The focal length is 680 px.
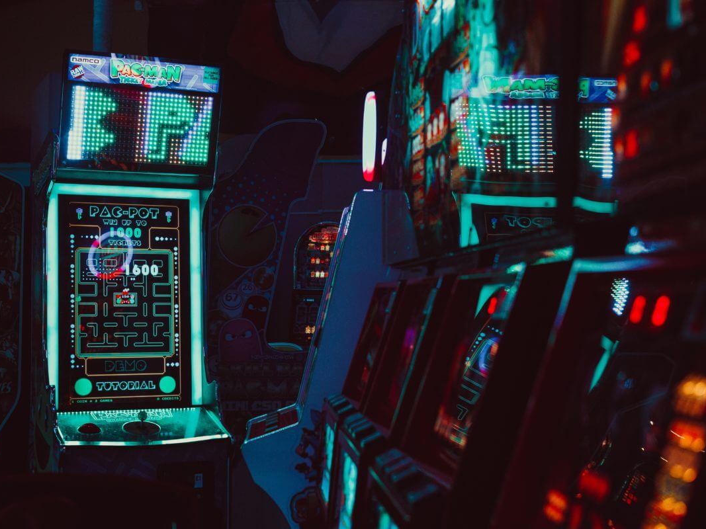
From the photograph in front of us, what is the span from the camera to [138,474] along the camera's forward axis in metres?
2.55

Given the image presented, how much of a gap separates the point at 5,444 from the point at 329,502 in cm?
287

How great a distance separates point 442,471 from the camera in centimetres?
131

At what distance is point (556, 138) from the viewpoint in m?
1.24

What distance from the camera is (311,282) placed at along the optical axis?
794 cm

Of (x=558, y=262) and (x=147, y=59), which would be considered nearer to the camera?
(x=558, y=262)

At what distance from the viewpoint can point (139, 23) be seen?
718 cm

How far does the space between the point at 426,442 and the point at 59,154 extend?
215cm

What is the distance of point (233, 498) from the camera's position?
304 cm

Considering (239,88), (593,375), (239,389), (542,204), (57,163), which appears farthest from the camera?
(239,88)

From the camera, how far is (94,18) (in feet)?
18.8

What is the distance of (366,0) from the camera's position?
7.96m

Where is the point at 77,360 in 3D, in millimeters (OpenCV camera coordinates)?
(-1190, 413, 2936)

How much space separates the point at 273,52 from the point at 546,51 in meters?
7.28

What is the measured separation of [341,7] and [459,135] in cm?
693

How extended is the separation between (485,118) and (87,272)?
2.11 metres

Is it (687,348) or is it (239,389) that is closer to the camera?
(687,348)

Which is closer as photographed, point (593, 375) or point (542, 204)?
point (542, 204)

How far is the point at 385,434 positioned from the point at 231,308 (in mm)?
6401

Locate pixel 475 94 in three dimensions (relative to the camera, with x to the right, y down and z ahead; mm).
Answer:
(281, -389, 1551)

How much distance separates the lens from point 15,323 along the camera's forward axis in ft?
12.8

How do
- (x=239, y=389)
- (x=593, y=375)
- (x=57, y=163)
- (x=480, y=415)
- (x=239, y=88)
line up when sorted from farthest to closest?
(x=239, y=88)
(x=239, y=389)
(x=57, y=163)
(x=593, y=375)
(x=480, y=415)

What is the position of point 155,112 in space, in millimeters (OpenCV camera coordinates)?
(-879, -680, 3028)
